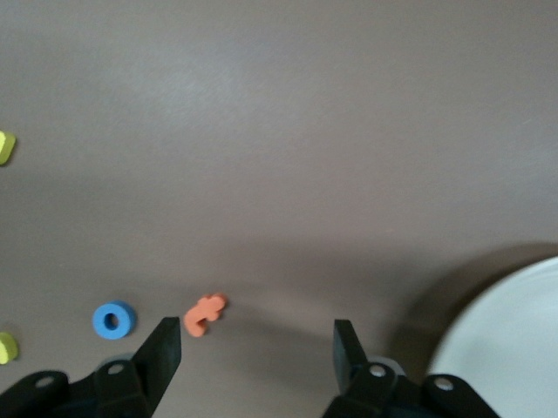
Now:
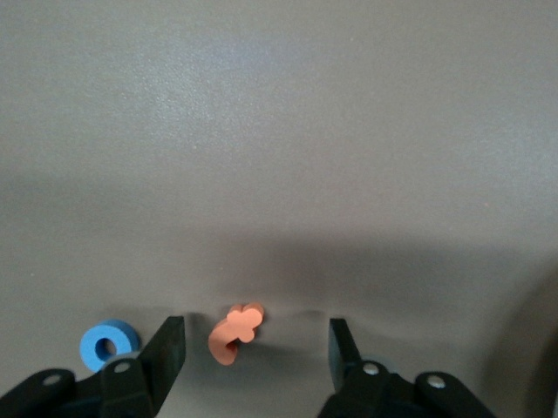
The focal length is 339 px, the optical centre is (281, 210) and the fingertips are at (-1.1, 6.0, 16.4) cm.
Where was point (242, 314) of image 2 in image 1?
[209, 301]
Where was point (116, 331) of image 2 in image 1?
[119, 309]
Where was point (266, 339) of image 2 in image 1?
[229, 318]
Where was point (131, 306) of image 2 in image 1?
[131, 291]
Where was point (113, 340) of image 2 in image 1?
[117, 315]
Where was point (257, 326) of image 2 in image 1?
[220, 309]
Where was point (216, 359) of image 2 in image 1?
[188, 332]
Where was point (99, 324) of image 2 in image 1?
[107, 303]
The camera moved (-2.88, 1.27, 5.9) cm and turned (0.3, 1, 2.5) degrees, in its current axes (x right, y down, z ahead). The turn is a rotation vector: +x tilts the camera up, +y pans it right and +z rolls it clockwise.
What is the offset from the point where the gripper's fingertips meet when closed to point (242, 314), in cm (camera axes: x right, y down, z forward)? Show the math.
In image 1: (209, 301)
Lens distortion: small
Corrected for the turn = (209, 301) rotated by (-0.3, -1, -2.5) degrees = (207, 306)
Disparity in x = 207 - 242 = -35 px
Pixels from centre = 207 - 281 = -74 px
Depth = (focal length * move right - pixels from centre * move ahead) / disparity = (339 * (-2.88) - (-74) * 5.9) / (-35) = (-976.32 - (-436.6)) / (-35) = -539.72 / (-35) = 15.4 cm
Right of the camera = (x - centre x) * depth / focal length = (242 - 281) * 15.4 / 339 = -1.8 cm
Down from the camera = (y - centre y) * depth / focal length = (314 - 210) * 15.4 / 339 = 4.7 cm
From the fingertips = (right, down, depth) - fingertips = (-1.8, 4.7, 15.4) - (-1.1, 6.0, 16.4) = (-0.7, -1.3, -1.0) cm
Between the fingers? maybe
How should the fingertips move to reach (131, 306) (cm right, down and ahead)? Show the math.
In image 1: (131, 291)
Lens distortion: small
Corrected for the turn = (131, 291) rotated by (-0.3, -1, -2.5) degrees = (127, 300)
Disparity in y = 300 - 306 = -6 px, too small to triangulate
Depth: about 16.4 cm
Right of the camera = (x - centre x) * depth / focal length = (131 - 281) * 16.4 / 339 = -7.3 cm
Down from the camera = (y - centre y) * depth / focal length = (306 - 210) * 16.4 / 339 = 4.6 cm
From the fingertips = (right, down, depth) - fingertips = (-7.3, 4.6, 16.4) - (-1.1, 6.0, 16.4) = (-6.2, -1.4, 0.0) cm
Between the fingers? no
